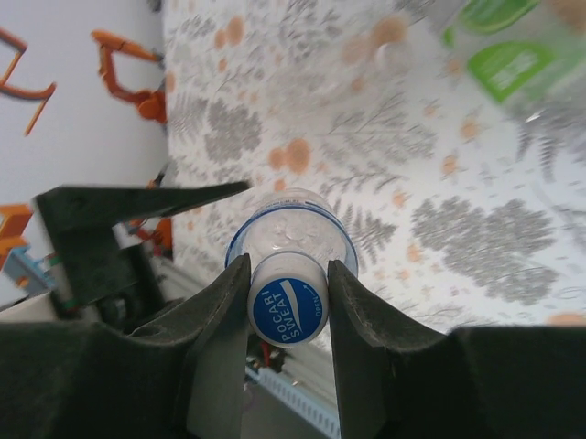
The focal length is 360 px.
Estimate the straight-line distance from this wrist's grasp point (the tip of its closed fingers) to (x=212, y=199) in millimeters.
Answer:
112

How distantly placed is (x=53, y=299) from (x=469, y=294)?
33.5 cm

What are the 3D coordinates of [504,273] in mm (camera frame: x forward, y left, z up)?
(313, -183, -48)

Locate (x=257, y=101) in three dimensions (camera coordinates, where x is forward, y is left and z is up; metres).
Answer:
(0.512, 0.053, 0.165)

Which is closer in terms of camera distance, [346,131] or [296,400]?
[346,131]

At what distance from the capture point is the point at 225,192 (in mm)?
246

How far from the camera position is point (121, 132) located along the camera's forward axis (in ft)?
2.35

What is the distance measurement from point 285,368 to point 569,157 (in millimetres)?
458

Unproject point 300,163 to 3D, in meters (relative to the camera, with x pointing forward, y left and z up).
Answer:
(0.469, -0.008, 0.071)

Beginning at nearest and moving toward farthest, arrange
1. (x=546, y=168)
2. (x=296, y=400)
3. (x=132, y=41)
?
(x=546, y=168) < (x=296, y=400) < (x=132, y=41)

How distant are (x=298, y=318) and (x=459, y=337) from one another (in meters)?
0.09

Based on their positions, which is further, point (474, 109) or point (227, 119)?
point (227, 119)

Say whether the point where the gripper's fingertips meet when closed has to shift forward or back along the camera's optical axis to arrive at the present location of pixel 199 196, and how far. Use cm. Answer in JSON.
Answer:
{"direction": "forward", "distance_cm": 8.5}

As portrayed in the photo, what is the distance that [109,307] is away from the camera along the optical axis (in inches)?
8.25

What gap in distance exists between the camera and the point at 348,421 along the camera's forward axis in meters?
0.09

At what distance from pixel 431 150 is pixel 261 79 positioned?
0.27m

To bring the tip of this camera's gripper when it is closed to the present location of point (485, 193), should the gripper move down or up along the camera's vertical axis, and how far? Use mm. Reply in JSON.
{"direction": "up", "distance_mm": 41}

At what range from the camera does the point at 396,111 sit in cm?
36.3

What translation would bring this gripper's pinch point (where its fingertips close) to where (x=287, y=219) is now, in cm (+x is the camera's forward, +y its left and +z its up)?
(1.6, 0.2, 1.9)

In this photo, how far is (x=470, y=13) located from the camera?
0.828ft

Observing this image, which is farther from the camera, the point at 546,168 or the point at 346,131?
the point at 346,131

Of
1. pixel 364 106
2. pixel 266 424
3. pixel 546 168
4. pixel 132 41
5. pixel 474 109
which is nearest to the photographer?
pixel 546 168

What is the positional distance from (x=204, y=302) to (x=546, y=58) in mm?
259

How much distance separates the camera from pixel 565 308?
0.28 meters

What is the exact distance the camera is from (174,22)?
645mm

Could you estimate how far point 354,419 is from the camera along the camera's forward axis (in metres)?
0.08

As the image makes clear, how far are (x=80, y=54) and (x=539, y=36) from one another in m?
0.71
